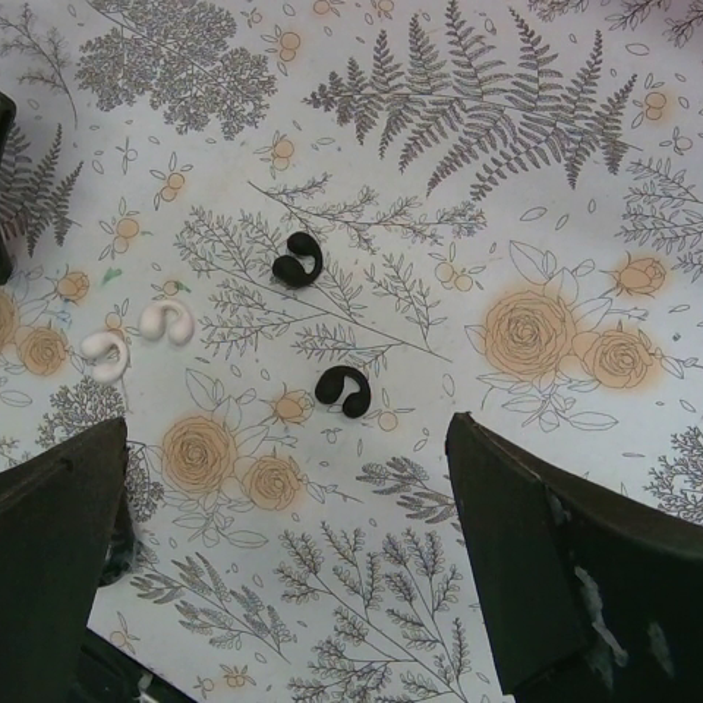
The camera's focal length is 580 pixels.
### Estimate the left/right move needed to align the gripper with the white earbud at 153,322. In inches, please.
2.8 in to the left

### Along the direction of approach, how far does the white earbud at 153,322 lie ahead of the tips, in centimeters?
12.3 cm

